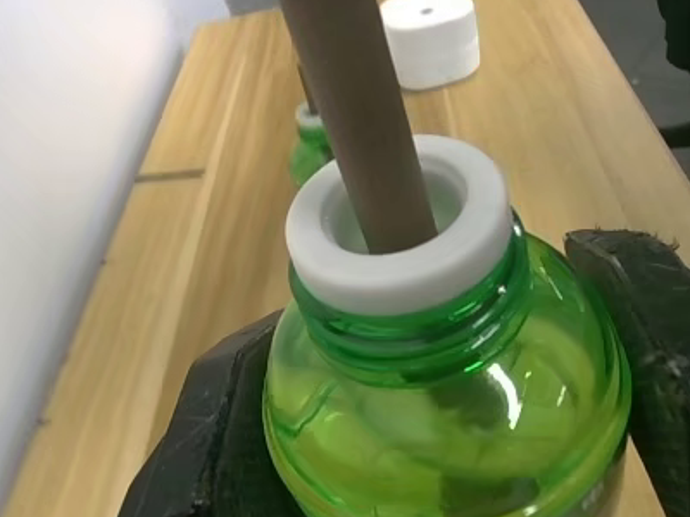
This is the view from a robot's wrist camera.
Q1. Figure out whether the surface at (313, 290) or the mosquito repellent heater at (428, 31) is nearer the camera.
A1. The surface at (313, 290).

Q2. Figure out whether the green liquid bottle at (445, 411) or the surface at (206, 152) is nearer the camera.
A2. The green liquid bottle at (445, 411).

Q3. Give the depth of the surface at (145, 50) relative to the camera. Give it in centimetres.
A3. Around 46.2 cm.

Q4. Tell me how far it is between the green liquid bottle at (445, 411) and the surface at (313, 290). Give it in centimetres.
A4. Around 1.9 cm.

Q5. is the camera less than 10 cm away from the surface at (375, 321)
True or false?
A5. True.

